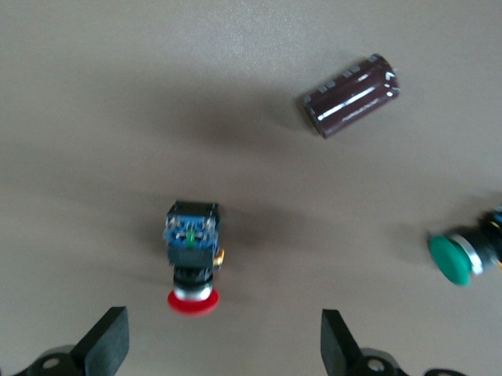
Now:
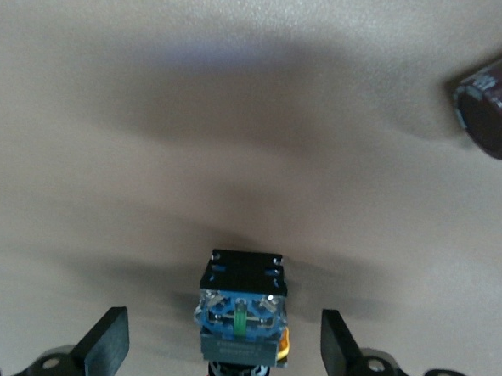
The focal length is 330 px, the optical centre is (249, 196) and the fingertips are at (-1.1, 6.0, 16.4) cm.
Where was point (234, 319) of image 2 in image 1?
[187, 237]
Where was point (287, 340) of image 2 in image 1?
[222, 256]
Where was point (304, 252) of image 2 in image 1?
[231, 201]
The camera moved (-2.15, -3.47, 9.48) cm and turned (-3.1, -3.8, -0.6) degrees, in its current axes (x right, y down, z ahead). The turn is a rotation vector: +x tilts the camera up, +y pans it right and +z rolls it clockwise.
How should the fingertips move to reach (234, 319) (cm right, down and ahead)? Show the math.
Same point in image 1: (187, 237)
Lens distortion: small
Without the rotation = (187, 237) rotated by (3.1, 3.8, 0.6) degrees = (209, 218)
Shift in y = 218 - 319 = -101 px
Pixels from centre = 218 - 196 = 22 px
Depth = (focal length * move down - pixels from centre * move ahead) / shift = (330 * (-3.47) - 22 * 9.48) / (-101) = (-1145.1 - 208.56) / (-101) = -1353.66 / (-101) = 13.4 cm
Right of the camera = (x - centre x) * depth / focal length = (234 - 249) * 13.4 / 330 = -0.6 cm
Down from the camera = (y - centre y) * depth / focal length = (319 - 196) * 13.4 / 330 = 5.0 cm
From the fingertips = (right, down, depth) - fingertips = (-0.6, 5.0, 13.4) - (-1.1, 6.0, 16.4) = (0.5, -1.0, -3.0) cm
Between the fingers? maybe
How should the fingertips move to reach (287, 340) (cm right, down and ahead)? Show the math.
Same point in image 1: (222, 256)
Lens distortion: small
Without the rotation = (222, 256) rotated by (3.1, 3.8, 0.6) degrees = (244, 237)
Shift in y = 237 - 340 = -103 px
Pixels from centre = 237 - 196 = 41 px
Depth = (focal length * move down - pixels from centre * move ahead) / shift = (330 * (-3.47) - 41 * 9.48) / (-103) = (-1145.1 - 388.68) / (-103) = -1533.78 / (-103) = 14.9 cm
Right of the camera = (x - centre x) * depth / focal length = (287 - 249) * 14.9 / 330 = 1.7 cm
Down from the camera = (y - centre y) * depth / focal length = (340 - 196) * 14.9 / 330 = 6.5 cm
From the fingertips = (right, down, depth) - fingertips = (1.7, 6.5, 14.9) - (-1.1, 6.0, 16.4) = (2.8, 0.5, -1.5) cm
Between the fingers? maybe
